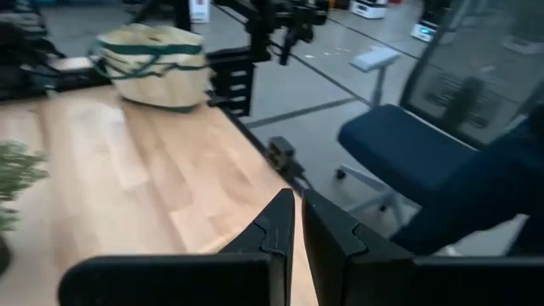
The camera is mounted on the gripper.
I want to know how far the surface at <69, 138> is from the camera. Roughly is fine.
50 centimetres
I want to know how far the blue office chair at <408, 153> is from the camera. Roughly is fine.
111 centimetres
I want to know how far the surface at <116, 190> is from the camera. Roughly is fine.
43 centimetres
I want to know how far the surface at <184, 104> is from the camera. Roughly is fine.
60 centimetres
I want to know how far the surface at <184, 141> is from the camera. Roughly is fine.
54 centimetres
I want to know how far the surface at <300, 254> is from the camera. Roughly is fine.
39 centimetres
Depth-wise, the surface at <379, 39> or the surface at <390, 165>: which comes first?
the surface at <390, 165>
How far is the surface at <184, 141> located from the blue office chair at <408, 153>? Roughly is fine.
92 centimetres
